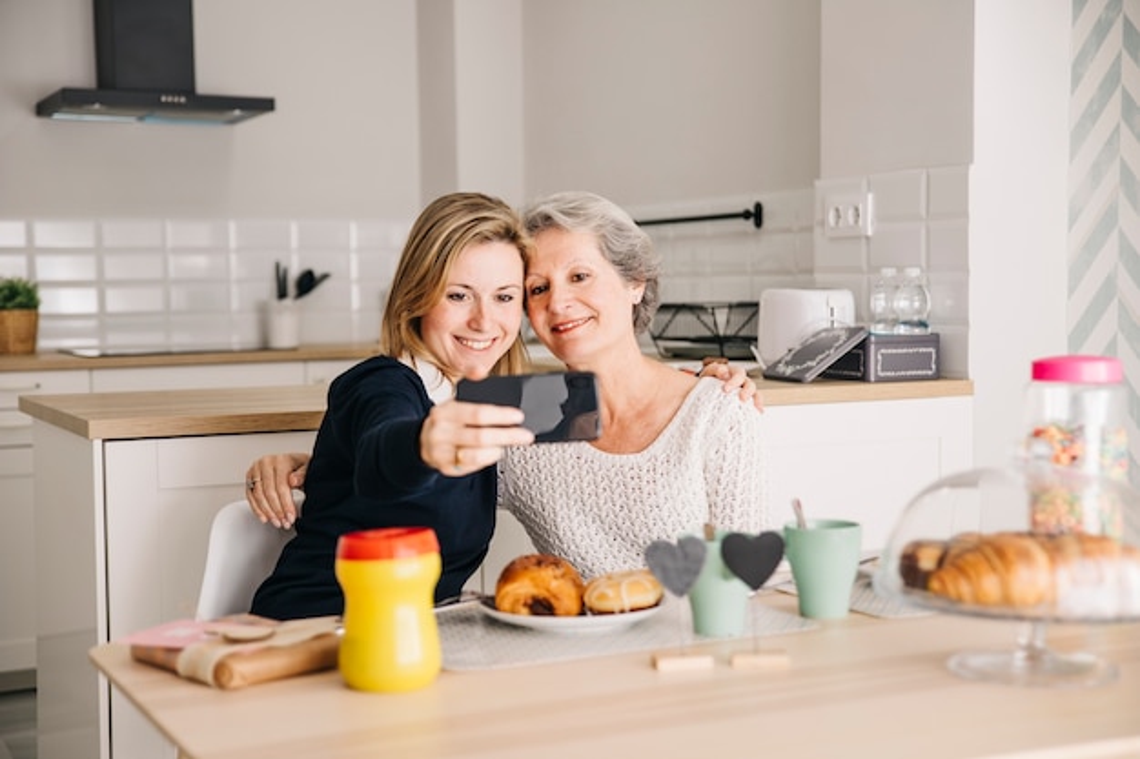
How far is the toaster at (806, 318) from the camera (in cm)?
343.6
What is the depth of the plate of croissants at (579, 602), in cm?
158.3
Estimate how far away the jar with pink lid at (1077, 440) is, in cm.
151.3
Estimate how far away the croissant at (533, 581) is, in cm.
158.7
